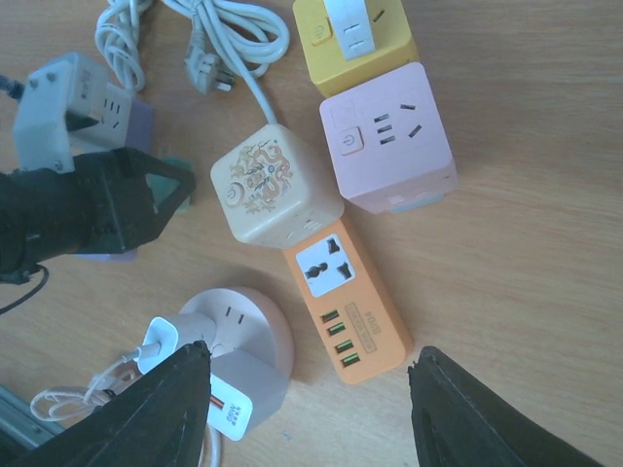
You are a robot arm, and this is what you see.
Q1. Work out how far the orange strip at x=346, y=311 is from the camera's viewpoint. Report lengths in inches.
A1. I'd estimate 10.0 inches.

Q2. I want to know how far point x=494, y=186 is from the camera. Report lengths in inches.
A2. I'd estimate 9.9 inches.

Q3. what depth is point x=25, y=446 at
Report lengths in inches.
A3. Around 16.1 inches.

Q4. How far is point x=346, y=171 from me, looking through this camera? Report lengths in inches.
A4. Roughly 8.0 inches.

